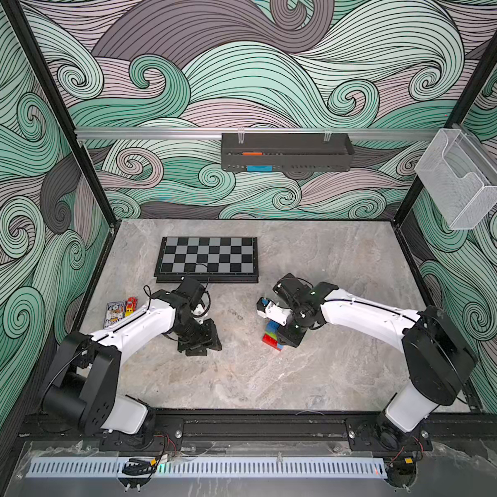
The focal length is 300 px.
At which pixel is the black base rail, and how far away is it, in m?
(469, 426), 0.777 m
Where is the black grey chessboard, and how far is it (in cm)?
(224, 259), 105.7 cm
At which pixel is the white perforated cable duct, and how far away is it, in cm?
(165, 466), 71.0 cm
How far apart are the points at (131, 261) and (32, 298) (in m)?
0.352
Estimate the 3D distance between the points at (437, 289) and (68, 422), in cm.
111.2
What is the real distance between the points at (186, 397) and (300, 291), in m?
0.425
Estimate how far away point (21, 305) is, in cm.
76.5
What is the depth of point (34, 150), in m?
0.820
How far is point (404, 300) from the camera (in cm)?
100.1
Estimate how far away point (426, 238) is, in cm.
109.9
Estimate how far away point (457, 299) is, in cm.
95.1
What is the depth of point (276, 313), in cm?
79.8
